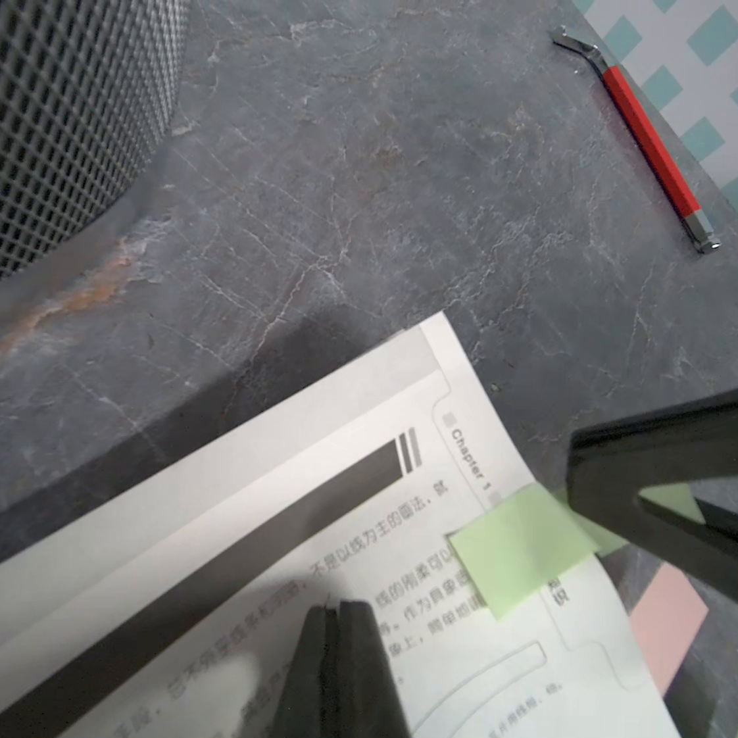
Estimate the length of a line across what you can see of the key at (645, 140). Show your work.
Actual span ≈ 18.1 cm
Edge pixels: (573, 36), (719, 246)
Span in pixels = sqrt((719 - 573)^2 + (246 - 36)^2) = 256 px
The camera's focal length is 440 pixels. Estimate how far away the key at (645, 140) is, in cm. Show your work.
Depth = focal length * actual span / span in pixels = 440 * 18.1 / 256 = 31.1 cm
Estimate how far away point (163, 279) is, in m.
0.130
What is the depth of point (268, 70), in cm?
18.6
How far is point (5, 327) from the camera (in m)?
0.107
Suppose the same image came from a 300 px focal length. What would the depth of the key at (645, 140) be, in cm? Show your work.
Depth = focal length * actual span / span in pixels = 300 * 18.1 / 256 = 21.2 cm
